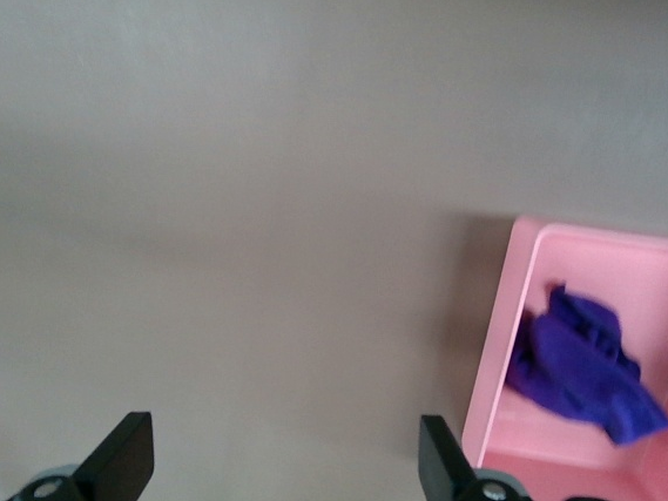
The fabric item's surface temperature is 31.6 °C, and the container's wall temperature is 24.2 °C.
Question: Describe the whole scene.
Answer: A pink plastic bin sits at the right side of a plain greyish surface, with a crumpled purple-blue cloth inside it. Two dark gripper fingers reach in from the bottom edge, and the rest of the surface is empty.

Question: Depth reading at the cloth at 582,365? No need to be exact.
Answer: about 483 mm

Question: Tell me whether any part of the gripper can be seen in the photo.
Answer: Yes, two dark gripper fingers are visible at the bottom edge.

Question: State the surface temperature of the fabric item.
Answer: The fabric item's surface temperature is 31.6 °C.

Question: Which is at less depth: pixel 107,351 or pixel 227,29?
Answer: pixel 227,29

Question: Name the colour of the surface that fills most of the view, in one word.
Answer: Grey

